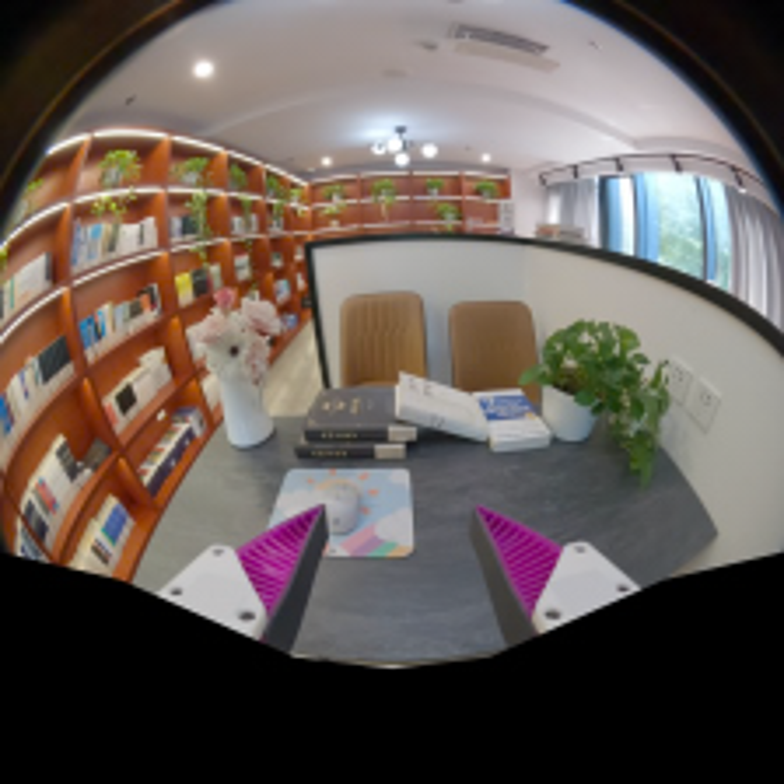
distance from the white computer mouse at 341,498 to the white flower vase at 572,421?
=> 50.1cm
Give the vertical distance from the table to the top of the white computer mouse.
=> 3.7cm
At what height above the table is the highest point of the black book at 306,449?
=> 3.1cm
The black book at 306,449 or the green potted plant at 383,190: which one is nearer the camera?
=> The black book
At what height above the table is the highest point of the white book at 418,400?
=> 10.8cm
